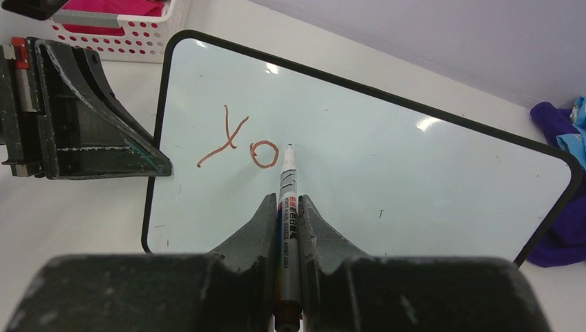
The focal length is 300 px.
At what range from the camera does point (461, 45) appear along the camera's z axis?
492mm

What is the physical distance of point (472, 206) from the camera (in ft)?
0.635

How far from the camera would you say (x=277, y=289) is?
0.094 metres

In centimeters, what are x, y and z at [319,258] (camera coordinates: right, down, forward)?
(0.7, 2.2, 7.2)

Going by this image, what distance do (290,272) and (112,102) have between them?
0.224m

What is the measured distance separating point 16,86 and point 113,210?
0.553 feet

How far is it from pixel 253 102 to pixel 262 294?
0.161 metres

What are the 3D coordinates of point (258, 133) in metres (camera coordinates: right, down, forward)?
(-0.025, -0.025, 0.221)

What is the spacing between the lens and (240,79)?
21.0 cm

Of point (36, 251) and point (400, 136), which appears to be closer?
point (400, 136)

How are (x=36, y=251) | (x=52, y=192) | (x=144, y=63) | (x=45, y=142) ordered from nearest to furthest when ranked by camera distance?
(x=45, y=142) → (x=36, y=251) → (x=52, y=192) → (x=144, y=63)

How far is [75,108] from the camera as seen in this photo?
221mm

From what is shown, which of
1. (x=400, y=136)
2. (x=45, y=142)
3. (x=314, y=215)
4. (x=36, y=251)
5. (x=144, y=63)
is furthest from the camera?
(x=144, y=63)

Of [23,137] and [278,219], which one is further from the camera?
[23,137]

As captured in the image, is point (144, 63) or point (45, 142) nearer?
point (45, 142)

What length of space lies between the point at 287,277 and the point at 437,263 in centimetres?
7.0

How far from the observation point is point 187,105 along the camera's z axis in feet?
0.753

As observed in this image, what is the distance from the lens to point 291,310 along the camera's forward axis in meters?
0.087

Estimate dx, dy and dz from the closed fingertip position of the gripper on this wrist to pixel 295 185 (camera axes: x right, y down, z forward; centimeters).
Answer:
(0.4, -0.7, 1.3)

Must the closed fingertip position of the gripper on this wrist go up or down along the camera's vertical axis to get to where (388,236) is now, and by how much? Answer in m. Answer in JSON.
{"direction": "down", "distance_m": 0.034}

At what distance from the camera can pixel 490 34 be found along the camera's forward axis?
0.461 metres

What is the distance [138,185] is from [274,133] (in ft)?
0.720

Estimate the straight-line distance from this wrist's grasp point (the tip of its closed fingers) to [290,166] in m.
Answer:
0.035

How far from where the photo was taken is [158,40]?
1.383 feet

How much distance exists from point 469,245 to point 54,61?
1.016 ft

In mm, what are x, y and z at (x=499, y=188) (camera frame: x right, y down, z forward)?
(130, 13, 185)

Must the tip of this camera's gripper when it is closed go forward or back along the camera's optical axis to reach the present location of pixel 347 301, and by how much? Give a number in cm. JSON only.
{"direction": "back", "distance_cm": 11.2}
